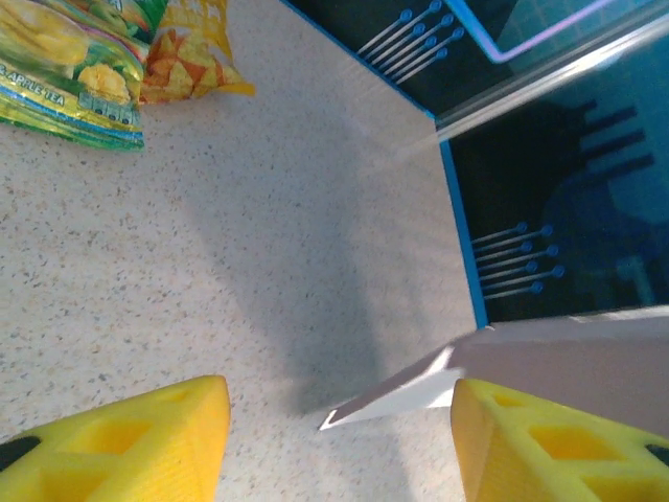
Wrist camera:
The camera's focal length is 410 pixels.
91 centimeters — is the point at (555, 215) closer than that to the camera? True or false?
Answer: True
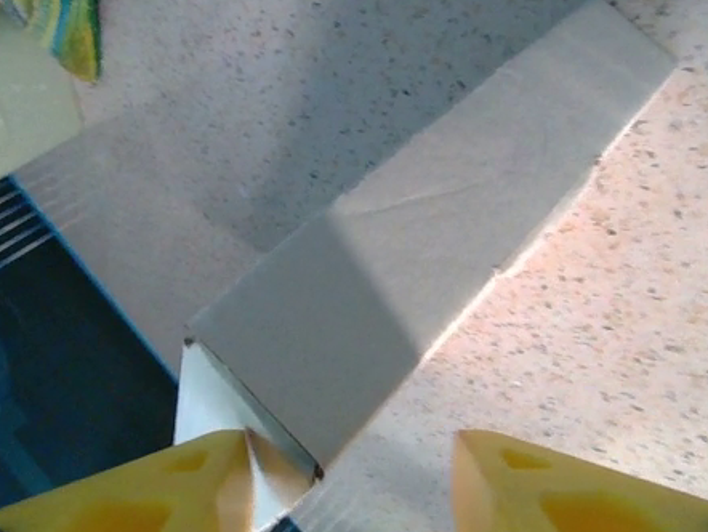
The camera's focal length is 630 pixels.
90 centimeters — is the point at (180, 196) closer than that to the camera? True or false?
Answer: True
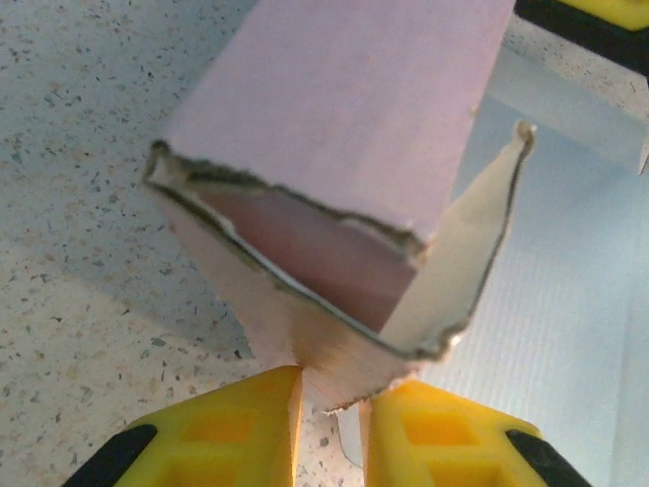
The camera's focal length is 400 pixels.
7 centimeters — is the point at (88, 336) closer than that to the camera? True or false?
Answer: False
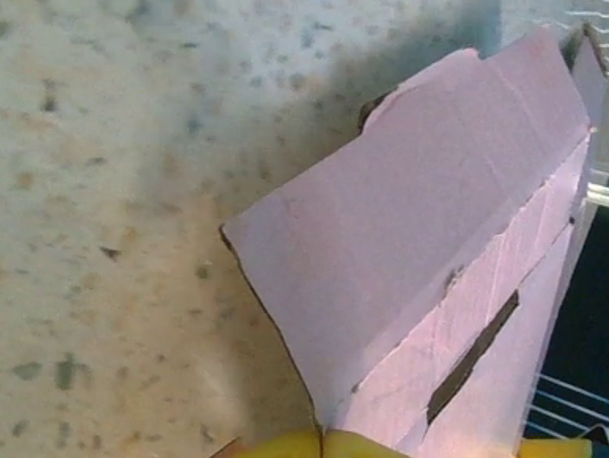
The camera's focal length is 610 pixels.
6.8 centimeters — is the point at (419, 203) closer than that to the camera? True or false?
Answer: False
